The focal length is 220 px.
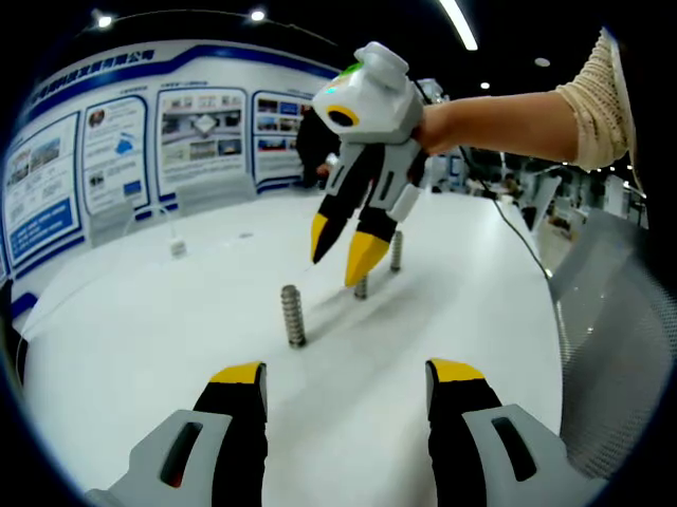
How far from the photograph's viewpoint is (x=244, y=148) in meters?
1.935

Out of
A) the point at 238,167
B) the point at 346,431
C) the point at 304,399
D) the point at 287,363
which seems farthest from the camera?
the point at 238,167

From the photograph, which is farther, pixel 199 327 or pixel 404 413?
pixel 199 327

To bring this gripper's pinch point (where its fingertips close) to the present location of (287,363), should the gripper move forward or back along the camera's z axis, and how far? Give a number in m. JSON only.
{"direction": "forward", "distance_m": 0.051}

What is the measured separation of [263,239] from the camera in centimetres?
46.4

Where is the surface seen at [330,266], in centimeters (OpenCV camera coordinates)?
(-1.7, 1.1, 33.8)

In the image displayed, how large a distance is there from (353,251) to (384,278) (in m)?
0.131

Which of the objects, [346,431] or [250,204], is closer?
[346,431]

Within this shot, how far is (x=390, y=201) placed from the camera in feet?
0.549

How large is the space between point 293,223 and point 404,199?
1.518 ft

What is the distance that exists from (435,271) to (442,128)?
0.686ft

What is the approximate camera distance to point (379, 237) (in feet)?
0.574

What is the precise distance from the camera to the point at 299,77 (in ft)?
6.679

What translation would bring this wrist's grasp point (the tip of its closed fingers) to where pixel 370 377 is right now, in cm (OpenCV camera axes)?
(1.8, 3.2, 3.8)

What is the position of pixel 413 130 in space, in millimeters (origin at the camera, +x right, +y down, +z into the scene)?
(64, -116, 171)

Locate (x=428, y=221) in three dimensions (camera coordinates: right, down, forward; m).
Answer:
(0.255, -0.112, 0.618)

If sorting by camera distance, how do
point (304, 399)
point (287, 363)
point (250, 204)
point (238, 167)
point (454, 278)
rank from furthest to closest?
1. point (238, 167)
2. point (250, 204)
3. point (454, 278)
4. point (287, 363)
5. point (304, 399)

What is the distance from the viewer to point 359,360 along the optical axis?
0.171 metres

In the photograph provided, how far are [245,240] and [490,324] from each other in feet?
1.552

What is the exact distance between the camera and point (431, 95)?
1763mm

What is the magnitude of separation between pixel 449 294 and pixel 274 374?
220 mm

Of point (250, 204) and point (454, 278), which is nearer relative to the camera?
point (454, 278)

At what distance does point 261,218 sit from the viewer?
0.667 metres

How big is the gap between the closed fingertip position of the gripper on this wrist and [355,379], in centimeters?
5.0

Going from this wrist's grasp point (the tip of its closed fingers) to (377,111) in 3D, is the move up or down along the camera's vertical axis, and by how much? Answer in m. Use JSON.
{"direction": "up", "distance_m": 0.164}

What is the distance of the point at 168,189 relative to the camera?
1.489 meters

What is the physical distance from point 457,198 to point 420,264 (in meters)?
1.057
